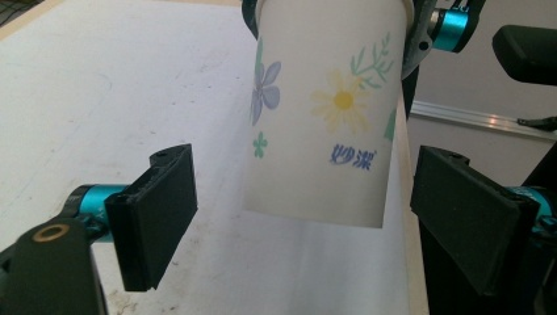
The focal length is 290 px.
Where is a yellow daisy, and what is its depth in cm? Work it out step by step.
Location: (340, 106)
Edges: (313, 100), (365, 102)
Size in pixels = sqrt((365 - 313)^2 + (102 - 100)^2) = 52 px
Actual size: about 1.7 cm
Distance = focal length * actual size / size in pixels = 290 * 1.7 / 52 = 9.5 cm
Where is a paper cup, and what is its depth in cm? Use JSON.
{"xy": [331, 41], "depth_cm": 8.8}
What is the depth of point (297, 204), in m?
0.09
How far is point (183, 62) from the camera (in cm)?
34.0
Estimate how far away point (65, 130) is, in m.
0.27
